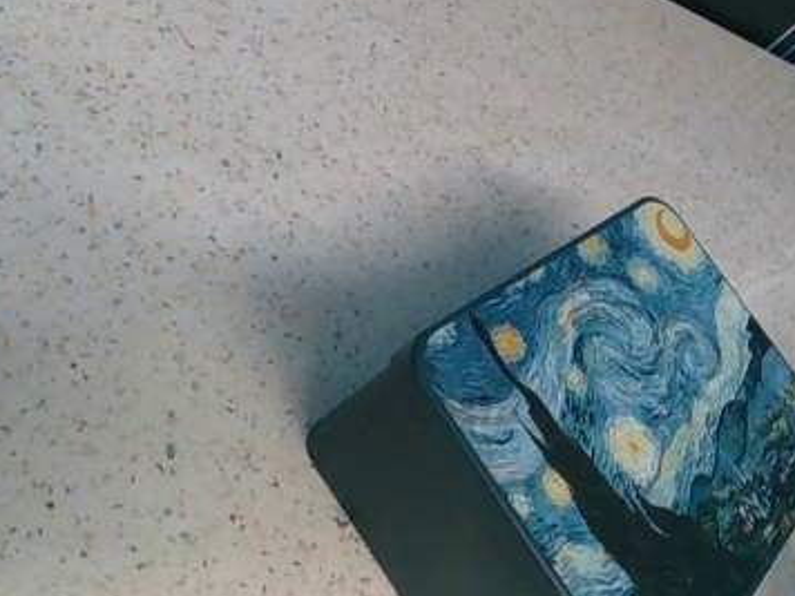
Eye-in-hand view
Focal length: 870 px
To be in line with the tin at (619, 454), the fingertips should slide 7.5 centimetres right.
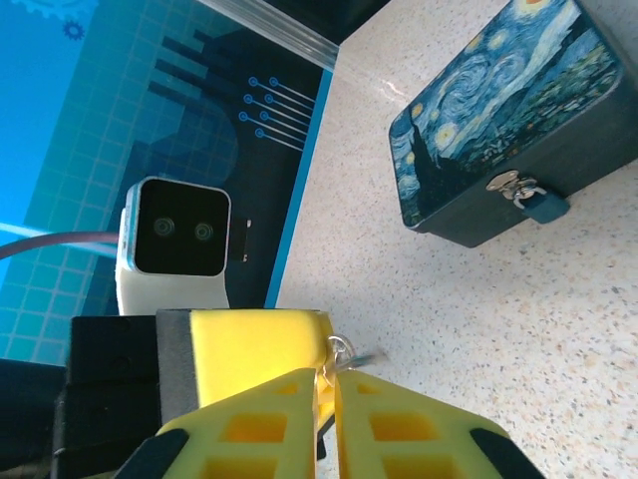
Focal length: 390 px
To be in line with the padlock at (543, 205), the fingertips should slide 15.9 centimetres right.
